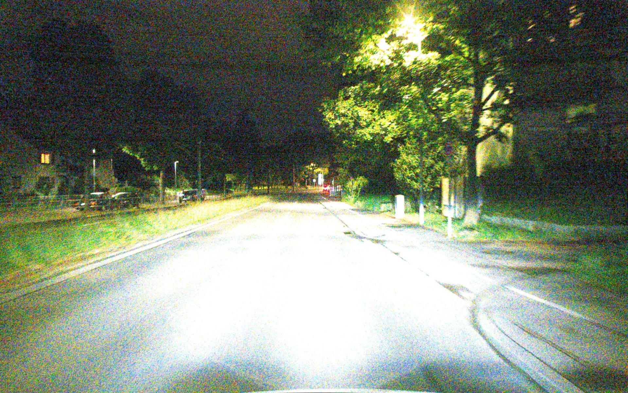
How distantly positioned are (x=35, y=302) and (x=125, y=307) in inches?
51.7

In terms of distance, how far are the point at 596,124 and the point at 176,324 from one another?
71.9 feet

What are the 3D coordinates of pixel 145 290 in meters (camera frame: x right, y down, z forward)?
(-2.67, 1.42, 8.12)

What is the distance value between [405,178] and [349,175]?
26374mm

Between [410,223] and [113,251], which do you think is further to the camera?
[410,223]

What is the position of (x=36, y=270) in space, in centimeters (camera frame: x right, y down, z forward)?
(-494, 128, 923)

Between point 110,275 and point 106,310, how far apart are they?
2.77 meters

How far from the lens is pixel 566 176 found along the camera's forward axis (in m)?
16.3

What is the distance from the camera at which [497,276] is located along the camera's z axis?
9.52 meters

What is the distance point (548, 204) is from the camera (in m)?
17.3

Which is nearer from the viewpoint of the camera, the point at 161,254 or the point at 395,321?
the point at 395,321

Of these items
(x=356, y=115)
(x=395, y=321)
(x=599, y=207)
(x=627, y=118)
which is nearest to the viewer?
(x=395, y=321)

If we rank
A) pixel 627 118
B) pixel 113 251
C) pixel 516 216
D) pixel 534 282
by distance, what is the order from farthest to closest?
pixel 627 118 → pixel 516 216 → pixel 113 251 → pixel 534 282

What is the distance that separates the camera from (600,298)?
725cm

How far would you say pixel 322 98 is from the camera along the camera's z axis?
30.0 m

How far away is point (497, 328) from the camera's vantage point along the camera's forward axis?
18.7 ft

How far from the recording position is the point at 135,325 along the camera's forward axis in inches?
236

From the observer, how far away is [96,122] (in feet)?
119

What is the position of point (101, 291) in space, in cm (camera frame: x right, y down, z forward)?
(-328, 142, 796)

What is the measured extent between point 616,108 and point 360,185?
31.0 metres

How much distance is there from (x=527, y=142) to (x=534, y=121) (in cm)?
94

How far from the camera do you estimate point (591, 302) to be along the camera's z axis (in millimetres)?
6953
